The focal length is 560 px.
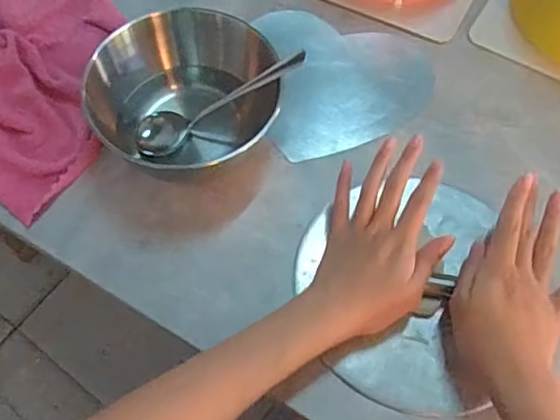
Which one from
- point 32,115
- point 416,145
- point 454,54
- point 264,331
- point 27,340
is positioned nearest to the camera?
point 264,331

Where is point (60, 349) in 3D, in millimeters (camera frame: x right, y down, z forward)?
(-375, 238, 929)

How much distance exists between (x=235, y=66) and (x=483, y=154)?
0.233 m

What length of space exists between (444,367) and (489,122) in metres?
0.232

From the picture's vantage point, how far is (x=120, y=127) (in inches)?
18.89

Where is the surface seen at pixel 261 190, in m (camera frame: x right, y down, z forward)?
(-0.017, -0.017, 0.491)

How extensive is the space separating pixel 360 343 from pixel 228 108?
0.749ft

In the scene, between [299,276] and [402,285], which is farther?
[299,276]

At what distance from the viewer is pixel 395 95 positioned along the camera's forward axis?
540 millimetres

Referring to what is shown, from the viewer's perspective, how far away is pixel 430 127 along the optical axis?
52.7 centimetres

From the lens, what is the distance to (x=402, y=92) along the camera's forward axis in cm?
54.2

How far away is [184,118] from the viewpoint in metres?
0.485

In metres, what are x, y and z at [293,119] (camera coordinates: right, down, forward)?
(0.012, -0.083, 0.517)

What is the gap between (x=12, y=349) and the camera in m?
0.890

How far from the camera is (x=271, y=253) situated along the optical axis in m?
0.462

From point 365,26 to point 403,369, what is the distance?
0.341 m

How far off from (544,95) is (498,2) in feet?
0.400

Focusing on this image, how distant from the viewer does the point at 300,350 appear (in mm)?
378

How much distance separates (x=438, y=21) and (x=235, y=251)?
324mm

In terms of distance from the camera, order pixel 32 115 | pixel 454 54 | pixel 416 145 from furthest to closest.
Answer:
pixel 454 54
pixel 32 115
pixel 416 145

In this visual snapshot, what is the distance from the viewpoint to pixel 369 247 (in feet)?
1.399

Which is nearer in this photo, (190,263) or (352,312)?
(352,312)

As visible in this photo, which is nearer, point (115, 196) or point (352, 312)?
point (352, 312)
